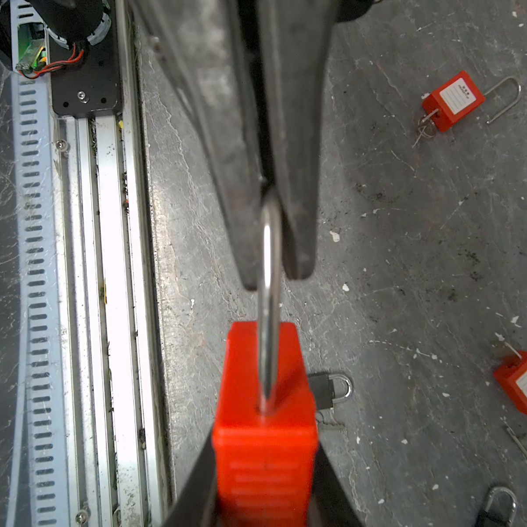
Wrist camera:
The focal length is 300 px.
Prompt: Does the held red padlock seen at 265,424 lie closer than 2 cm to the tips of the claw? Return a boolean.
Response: false

